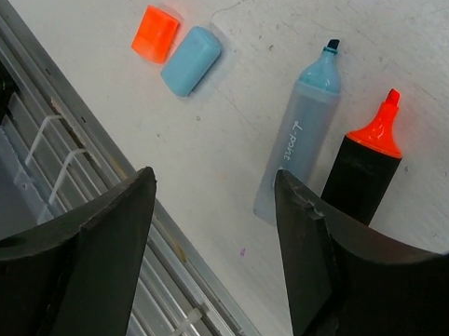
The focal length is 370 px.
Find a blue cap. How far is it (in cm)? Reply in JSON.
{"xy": [191, 60], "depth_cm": 21.6}
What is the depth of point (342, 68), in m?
0.186
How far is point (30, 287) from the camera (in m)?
0.057
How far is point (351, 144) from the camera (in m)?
0.171
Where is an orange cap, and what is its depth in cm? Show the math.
Location: (156, 33)
Opposite edges: (146, 59), (166, 11)
Apparent size = sqrt((166 - 146)**2 + (59 - 11)**2) = 52 px
Real size ~ 3.3 cm
Distance from the camera = focal length * real size / apparent size = 370 * 3.3 / 52 = 23.5 cm
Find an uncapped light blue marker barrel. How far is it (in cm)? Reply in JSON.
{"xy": [308, 131], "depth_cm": 18.4}
